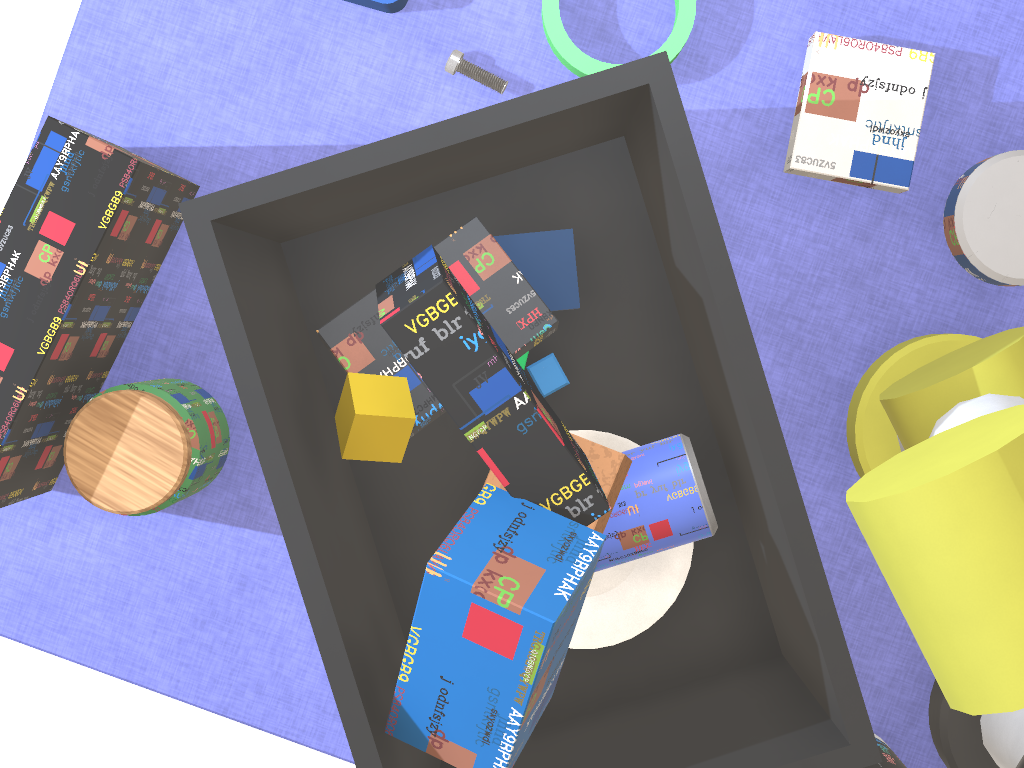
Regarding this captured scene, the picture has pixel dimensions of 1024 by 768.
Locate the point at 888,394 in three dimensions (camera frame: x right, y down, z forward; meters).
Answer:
(0.218, 0.006, 0.891)

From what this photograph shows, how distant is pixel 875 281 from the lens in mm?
998

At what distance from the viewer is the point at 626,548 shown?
932mm

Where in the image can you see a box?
(859, 112)

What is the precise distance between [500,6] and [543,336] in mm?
225

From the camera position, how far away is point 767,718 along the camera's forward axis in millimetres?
877

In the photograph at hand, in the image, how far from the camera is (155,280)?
100.5cm

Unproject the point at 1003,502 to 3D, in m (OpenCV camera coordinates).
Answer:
(0.198, 0.048, 0.618)

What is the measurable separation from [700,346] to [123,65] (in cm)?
41.8

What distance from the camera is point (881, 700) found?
1.009 meters

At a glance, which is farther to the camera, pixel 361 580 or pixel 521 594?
pixel 361 580

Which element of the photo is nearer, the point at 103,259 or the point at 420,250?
the point at 103,259

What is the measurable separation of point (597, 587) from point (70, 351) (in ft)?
1.194

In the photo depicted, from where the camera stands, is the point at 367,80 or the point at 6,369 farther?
the point at 367,80

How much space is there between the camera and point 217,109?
100.0 cm

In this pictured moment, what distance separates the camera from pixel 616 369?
39.37 inches

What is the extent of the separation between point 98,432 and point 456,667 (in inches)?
10.59

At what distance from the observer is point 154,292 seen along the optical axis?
1005 mm
